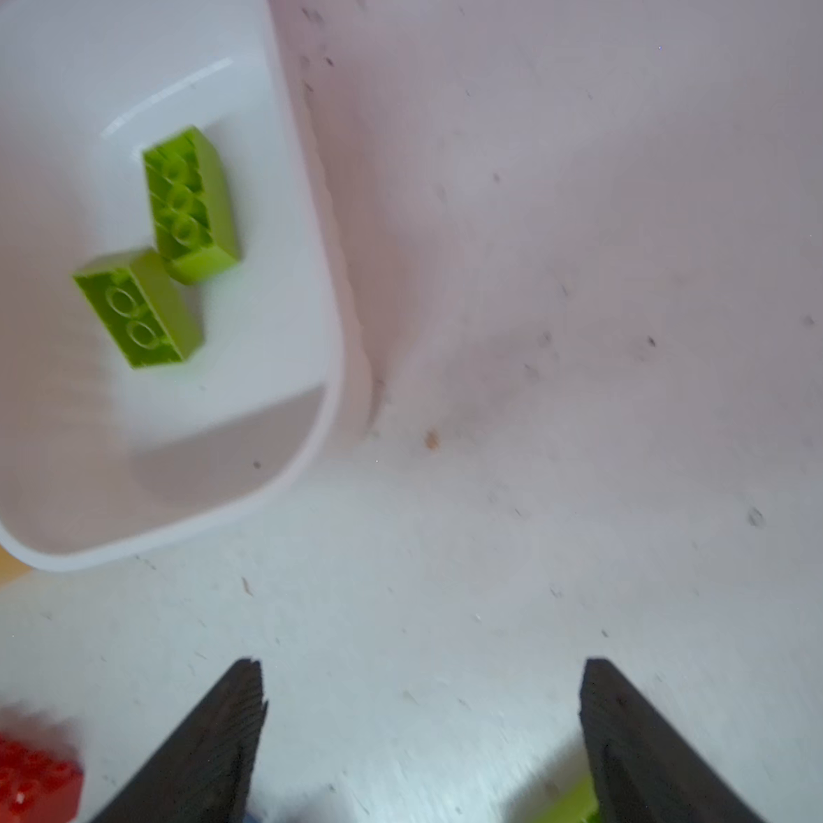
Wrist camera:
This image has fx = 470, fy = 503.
Prompt: Which way should a virtual pan shift the view, left or right, so that the lime green lego at x=184, y=170 drifts toward the edge?
Response: Right

Prompt: The white container at x=118, y=458 gets reached by a sideways scan starting at the image centre if the scan goes which way, left or right?
Response: Left

Prompt: Want the white container at x=118, y=458 closer to the image centre? Push it from which side, right or left?
Response: Left

Prompt: Was the camera aimed too far right to have the lime green lego at x=184, y=170 centred?
Response: Yes

